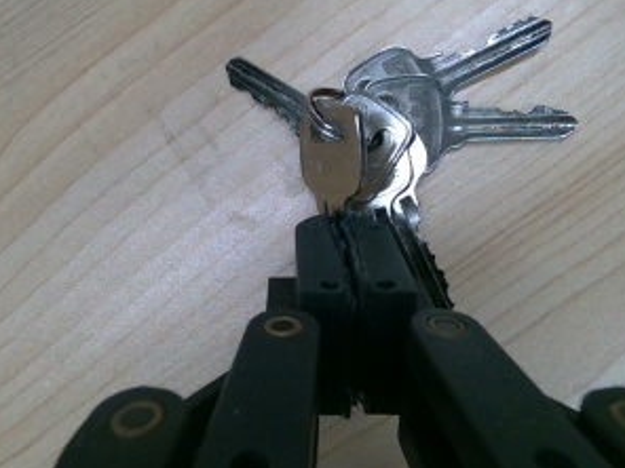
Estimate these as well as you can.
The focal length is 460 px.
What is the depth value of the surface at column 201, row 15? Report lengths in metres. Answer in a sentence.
From the lens, the surface at column 201, row 15 is about 0.121 metres away.

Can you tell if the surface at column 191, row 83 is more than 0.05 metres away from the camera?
yes

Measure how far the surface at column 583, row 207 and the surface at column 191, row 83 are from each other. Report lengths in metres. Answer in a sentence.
The straight-line distance between the surface at column 583, row 207 and the surface at column 191, row 83 is 0.104 metres.

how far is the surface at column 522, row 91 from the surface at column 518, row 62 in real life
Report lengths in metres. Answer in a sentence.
The distance from the surface at column 518, row 62 to the surface at column 522, row 91 is 0.008 metres.

